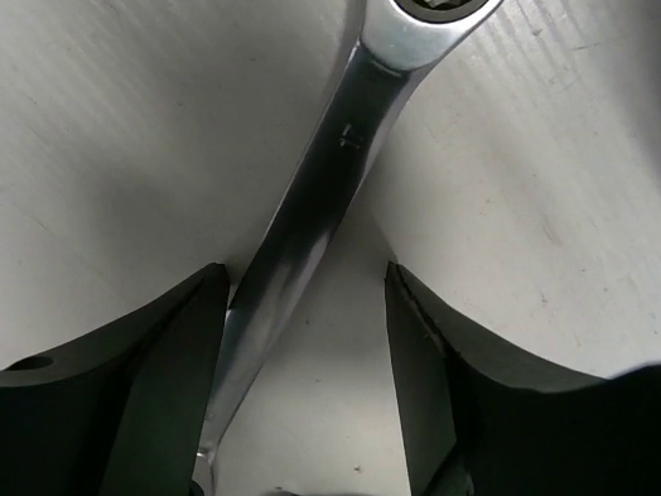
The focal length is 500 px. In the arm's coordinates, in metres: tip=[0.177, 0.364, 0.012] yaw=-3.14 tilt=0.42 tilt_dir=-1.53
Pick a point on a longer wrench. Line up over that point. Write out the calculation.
Longer wrench: at (338, 152)
Going straight down, the gripper lands at: (304, 277)
Offset right in the image ~ 0.010 m
Offset up in the image ~ 0.042 m
Image right, in the arm's axes = (cos(yaw), sin(yaw)) = (cos(-3.14), sin(-3.14)) = (-1.000, -0.002)
Image up, in the arm's axes = (-sin(yaw), cos(yaw)) = (0.002, -1.000)
Move = offset right * image right + offset up * image up = 0.010 * (-1.000, -0.002) + 0.042 * (0.002, -1.000) = (-0.010, -0.042) m
Target = tip + move = (0.177, 0.364) + (-0.010, -0.042) = (0.167, 0.322) m
Distance to move = sqrt((-0.010)**2 + (-0.042)**2) = 0.043 m
Already lined up (within 0.02 m)? 0.043 >= 0.02, so no
